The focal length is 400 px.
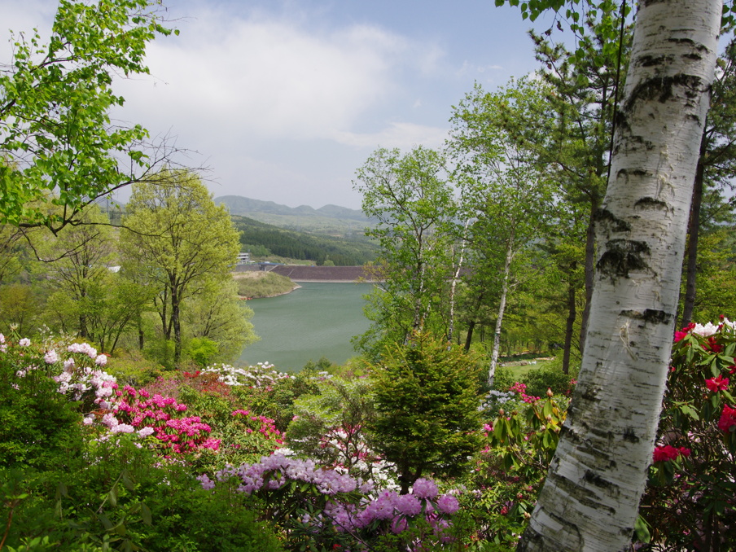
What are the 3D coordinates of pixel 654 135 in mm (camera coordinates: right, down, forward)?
(870, -425, 1194)

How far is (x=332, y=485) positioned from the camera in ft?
8.50

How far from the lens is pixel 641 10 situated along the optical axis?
126cm

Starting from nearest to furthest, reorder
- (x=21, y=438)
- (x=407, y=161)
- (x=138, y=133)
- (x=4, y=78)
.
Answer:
(x=21, y=438)
(x=4, y=78)
(x=138, y=133)
(x=407, y=161)

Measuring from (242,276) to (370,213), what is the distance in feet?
174

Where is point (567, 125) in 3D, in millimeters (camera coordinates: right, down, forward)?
(4847, -3649, 9612)

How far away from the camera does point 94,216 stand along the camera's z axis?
17.2 m

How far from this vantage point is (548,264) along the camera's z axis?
526 inches

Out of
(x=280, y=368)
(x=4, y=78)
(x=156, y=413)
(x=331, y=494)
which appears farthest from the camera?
(x=280, y=368)

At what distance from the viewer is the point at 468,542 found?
6.08ft

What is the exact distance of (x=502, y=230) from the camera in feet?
43.2

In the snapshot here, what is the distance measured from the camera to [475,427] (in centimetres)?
402

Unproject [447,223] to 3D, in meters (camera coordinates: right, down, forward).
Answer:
(2.66, -1.75, 13.25)

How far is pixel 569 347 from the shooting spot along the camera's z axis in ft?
45.0

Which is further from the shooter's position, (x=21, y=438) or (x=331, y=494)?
(x=331, y=494)

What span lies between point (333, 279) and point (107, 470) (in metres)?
76.5

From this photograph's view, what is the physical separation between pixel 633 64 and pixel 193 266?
56.4ft

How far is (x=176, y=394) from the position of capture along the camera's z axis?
7.76m

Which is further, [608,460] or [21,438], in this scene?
[21,438]

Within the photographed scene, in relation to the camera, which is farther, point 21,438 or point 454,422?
point 454,422

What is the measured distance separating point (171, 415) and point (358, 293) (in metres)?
59.1

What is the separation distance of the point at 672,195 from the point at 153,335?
20.1 m

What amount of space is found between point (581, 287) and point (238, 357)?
1661 centimetres
